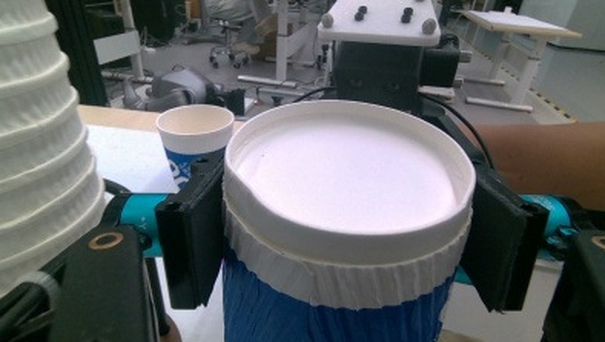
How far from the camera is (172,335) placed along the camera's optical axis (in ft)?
0.760

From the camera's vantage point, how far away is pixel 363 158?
0.289ft

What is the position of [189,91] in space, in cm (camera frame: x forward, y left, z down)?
(186.0, 63.0, -44.6)

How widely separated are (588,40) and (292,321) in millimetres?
5275

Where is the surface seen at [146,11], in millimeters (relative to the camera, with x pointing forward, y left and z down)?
(3449, 1623, -1663)

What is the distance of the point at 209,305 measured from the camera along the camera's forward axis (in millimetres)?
267

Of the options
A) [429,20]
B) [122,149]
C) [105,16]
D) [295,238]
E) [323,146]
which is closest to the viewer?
[295,238]

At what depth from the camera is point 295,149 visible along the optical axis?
89 mm

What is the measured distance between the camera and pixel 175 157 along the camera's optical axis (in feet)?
1.102

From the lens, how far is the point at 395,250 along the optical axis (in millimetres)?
64

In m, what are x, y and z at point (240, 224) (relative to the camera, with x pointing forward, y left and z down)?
(0.073, 0.014, 0.012)

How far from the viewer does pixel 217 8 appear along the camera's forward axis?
2.923 metres

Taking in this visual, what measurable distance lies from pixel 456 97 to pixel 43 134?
312.7 cm

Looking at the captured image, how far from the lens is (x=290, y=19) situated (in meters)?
2.907

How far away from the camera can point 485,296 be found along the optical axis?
0.081m

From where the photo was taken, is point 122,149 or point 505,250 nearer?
point 505,250

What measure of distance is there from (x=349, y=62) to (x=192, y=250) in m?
0.115

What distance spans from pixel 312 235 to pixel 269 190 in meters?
0.017

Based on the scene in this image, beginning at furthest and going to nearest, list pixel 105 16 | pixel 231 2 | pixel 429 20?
pixel 231 2 > pixel 105 16 > pixel 429 20

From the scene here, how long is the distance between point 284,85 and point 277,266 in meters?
2.758

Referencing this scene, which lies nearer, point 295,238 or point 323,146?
point 295,238

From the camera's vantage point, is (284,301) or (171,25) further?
(171,25)

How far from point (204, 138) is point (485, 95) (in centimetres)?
315.4
